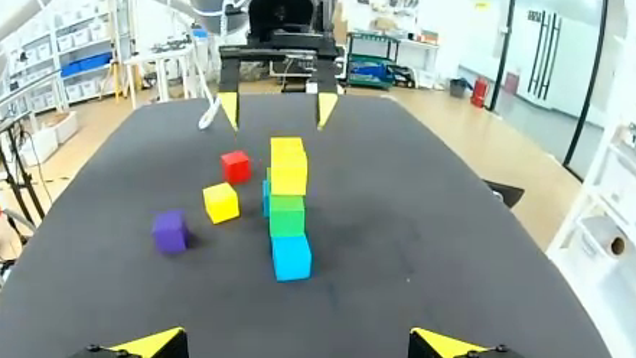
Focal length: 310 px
For someone standing across from the camera and looking straight back at it, is the purple cube at (x=170, y=230) to the right or left of the blue cube at (x=292, y=254)?
[a] left
[b] right
-> [b]
Would a person facing the camera need to reach to their right to get the purple cube at (x=170, y=230)?
[a] no
[b] yes
-> [b]
At a constant speed, which of the blue cube at (x=292, y=254) or the red cube at (x=237, y=165) would the camera reach later if heading straight for it?
[a] the red cube
[b] the blue cube
-> [a]
